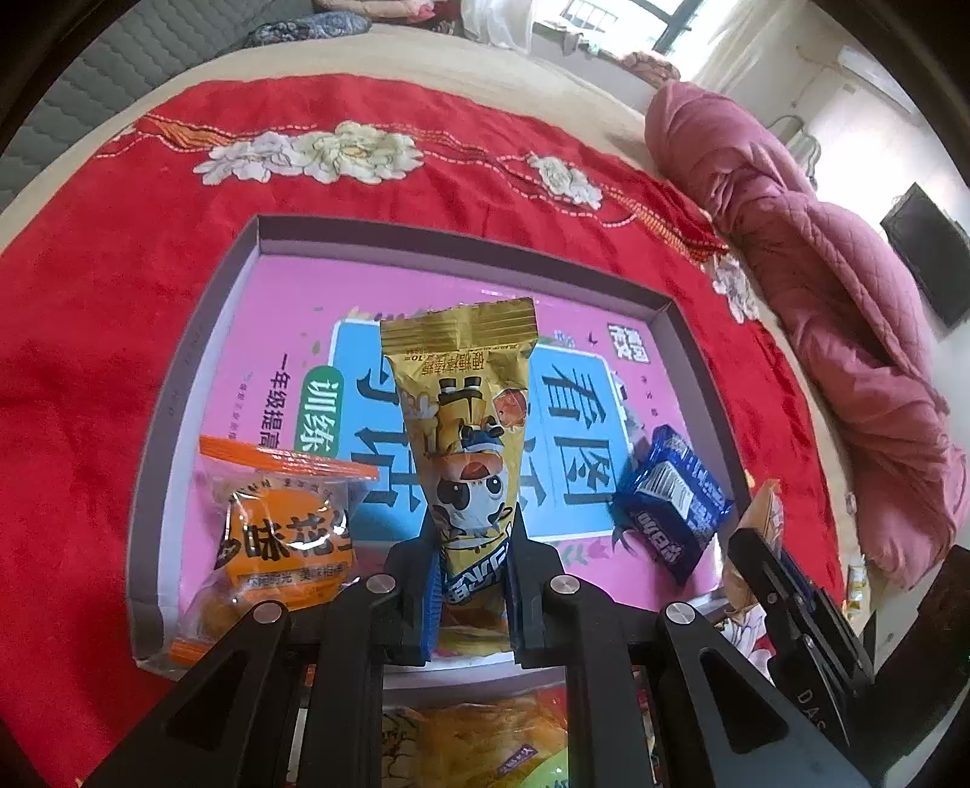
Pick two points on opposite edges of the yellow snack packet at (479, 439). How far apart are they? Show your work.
True span ≈ 6.7 cm
Endpoints: (454, 308), (503, 560)
Apparent span = sqrt((503 - 454)^2 + (560 - 308)^2) = 257 px
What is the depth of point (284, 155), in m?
0.233
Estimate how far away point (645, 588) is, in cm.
16.7
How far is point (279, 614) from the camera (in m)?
0.064
